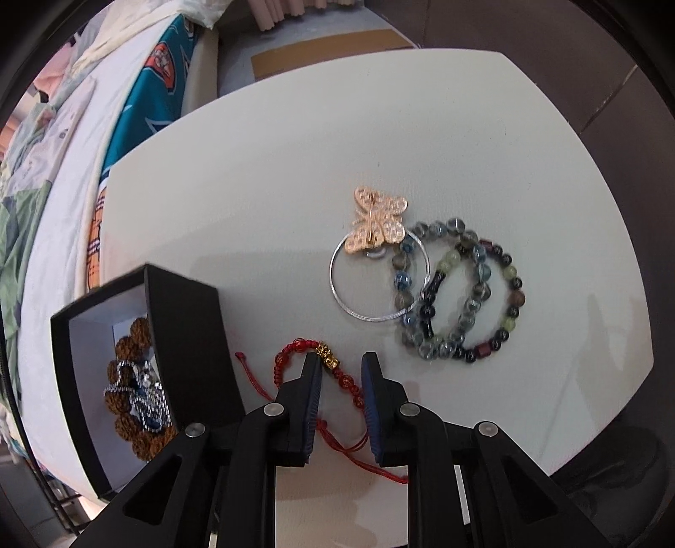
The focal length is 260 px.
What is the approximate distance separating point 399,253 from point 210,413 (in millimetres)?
119

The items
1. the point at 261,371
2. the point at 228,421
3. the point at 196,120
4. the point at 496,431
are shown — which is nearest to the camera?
the point at 496,431

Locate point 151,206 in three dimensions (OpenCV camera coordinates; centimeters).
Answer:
(-14.3, -6.6, 15.1)

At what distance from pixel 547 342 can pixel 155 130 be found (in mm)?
509

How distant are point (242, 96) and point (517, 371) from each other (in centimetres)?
28.2

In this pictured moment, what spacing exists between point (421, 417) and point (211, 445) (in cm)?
6.5

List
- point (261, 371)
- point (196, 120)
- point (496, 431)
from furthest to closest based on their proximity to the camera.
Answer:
point (196, 120), point (261, 371), point (496, 431)

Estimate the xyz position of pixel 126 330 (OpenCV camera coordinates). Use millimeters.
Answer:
(-143, 25, 130)

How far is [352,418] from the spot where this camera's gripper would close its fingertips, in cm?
3.2

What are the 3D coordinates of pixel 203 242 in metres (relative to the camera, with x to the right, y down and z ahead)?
(-0.084, -0.031, 0.143)

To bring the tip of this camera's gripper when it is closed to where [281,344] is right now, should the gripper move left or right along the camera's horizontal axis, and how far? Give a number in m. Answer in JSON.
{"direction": "left", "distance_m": 0.030}

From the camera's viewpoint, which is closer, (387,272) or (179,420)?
(179,420)

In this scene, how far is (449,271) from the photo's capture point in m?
0.129

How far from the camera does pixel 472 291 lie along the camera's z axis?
12.6cm

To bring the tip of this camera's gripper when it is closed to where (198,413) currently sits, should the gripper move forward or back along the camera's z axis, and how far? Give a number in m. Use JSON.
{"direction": "back", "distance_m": 0.046}

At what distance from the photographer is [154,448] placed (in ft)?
0.317

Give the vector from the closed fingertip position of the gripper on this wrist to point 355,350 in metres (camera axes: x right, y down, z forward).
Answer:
(0.008, -0.006, -0.003)

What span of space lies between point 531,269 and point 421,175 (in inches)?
3.48

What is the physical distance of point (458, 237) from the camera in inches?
5.12

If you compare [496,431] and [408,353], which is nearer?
[496,431]

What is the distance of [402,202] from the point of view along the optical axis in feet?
0.442

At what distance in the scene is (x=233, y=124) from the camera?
15.6 centimetres

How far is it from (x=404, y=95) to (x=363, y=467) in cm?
24.7

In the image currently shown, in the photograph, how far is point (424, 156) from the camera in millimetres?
140

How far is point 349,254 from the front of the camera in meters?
0.135

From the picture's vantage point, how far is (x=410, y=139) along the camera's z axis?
14.2cm
